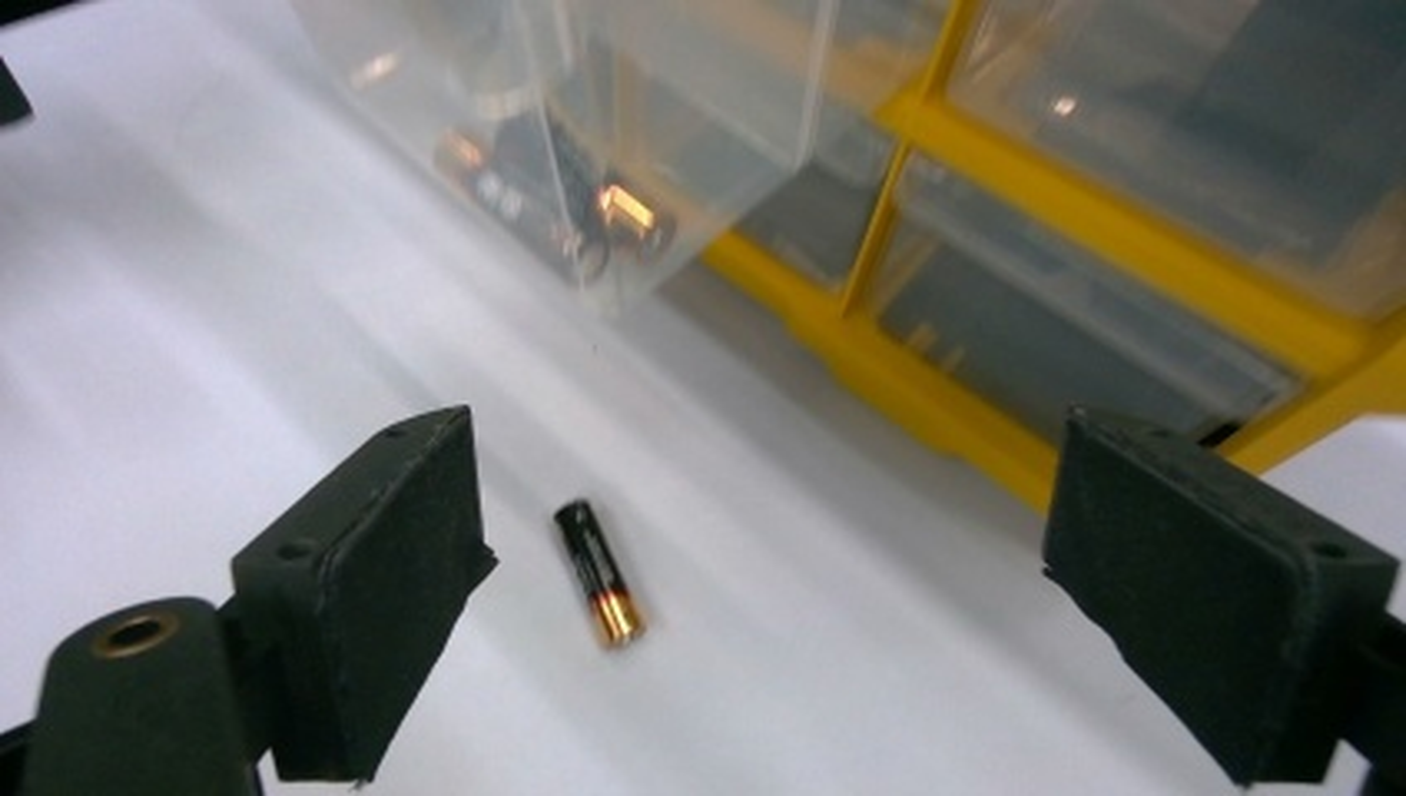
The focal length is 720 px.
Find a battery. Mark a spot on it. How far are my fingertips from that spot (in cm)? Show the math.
Where the fingertips would meet: pixel (758, 439), depth ≈ 11.2 cm
Battery: pixel (608, 592), depth ≈ 23.4 cm
Forward = object depth - fingertip depth = 23.4 - 11.2 = 12.2 cm
Right of the fingertips ≈ -3.9 cm
Down from the fingertips ≈ 5.7 cm
Distance = sqrt(forward^2 + right^2 + down^2) = sqrt(12.2^2 + (-3.9)^2 + 5.7^2) = 14.0 cm
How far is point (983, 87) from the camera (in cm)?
18.7
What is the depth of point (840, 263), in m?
0.264
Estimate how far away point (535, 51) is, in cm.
11.6
